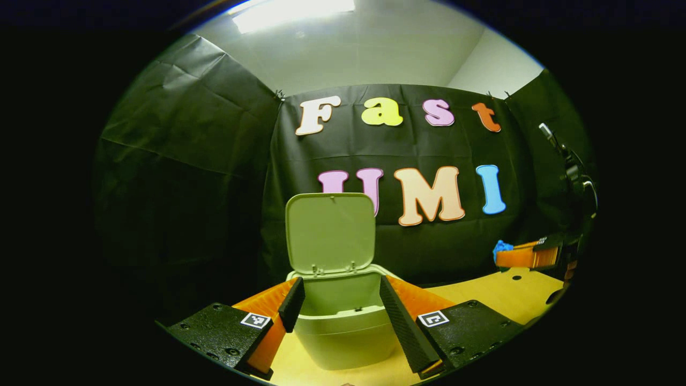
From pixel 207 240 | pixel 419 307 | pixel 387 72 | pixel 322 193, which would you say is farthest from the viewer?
pixel 387 72

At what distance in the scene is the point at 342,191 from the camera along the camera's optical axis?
2.612 ft

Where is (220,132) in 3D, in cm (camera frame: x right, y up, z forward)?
(-52.2, 30.1, 53.3)

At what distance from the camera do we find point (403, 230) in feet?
2.360

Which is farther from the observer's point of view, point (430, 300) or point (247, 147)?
point (247, 147)

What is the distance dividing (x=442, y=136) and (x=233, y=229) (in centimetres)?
113.0

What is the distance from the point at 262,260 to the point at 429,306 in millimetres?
966

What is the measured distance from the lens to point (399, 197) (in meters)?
0.738

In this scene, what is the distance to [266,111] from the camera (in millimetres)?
834

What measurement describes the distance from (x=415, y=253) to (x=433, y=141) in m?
0.634

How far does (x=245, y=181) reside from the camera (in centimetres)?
72.0

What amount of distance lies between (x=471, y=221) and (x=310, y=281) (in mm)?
753

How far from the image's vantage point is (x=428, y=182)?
71.3 cm

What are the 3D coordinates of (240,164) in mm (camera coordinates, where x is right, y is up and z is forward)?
(-478, 157, 677)

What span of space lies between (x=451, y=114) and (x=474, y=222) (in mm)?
668

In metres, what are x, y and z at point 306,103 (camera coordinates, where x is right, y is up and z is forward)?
(-0.237, 0.665, 0.932)

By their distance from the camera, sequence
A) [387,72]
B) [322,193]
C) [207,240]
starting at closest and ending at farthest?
[322,193], [207,240], [387,72]

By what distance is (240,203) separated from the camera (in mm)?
682

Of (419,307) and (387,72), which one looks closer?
(419,307)

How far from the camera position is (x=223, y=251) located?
1.807 feet

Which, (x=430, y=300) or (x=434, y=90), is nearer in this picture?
(x=430, y=300)

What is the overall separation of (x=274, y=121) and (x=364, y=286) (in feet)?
3.584

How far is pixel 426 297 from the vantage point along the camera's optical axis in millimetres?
88
